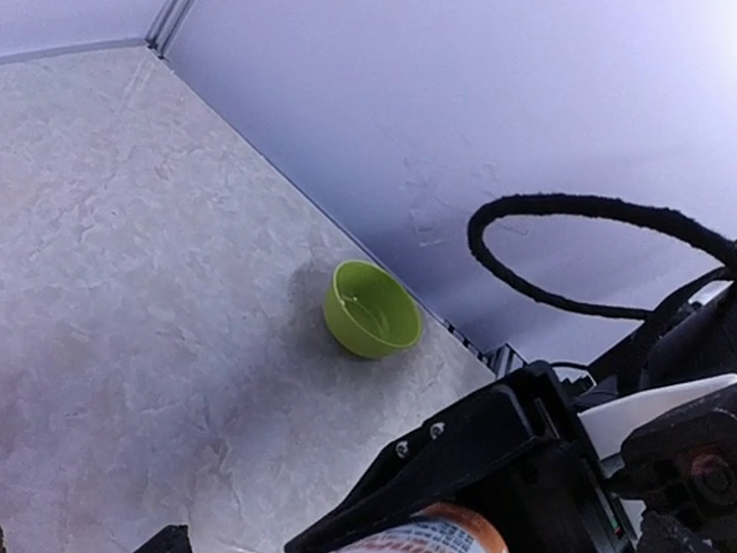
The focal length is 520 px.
[request] How far is the spot at pixel (126,195) from where the picture was taken in cm?
[reply] 48.2 cm or so.
[request] Do you think the spot at pixel (299,444) or the spot at pixel (473,185) is closer to the camera?
[reply] The spot at pixel (299,444) is nearer.
[request] What distance is there between the spot at pixel (473,185) and the spot at pixel (736,404) in cm?
[reply] About 62.4 cm, straight-line.
[request] Check whether the distance from the camera to the spot at pixel (403,172) is below 31 cm.
[reply] no
[request] Check: the spot at pixel (736,404) nearer than 6 cm to camera?
[reply] no
[request] What is the distance between the camera and the spot at pixel (325,533) in cm?
[reply] Roughly 13.0 cm from the viewpoint.
[request] Depth reading at the spot at pixel (442,490) in cm?
[reply] Approximately 13.7 cm.
[request] Work out how far the spot at pixel (126,195) is from the spot at pixel (325,533). Measure in cm.
[reply] About 44.7 cm apart.
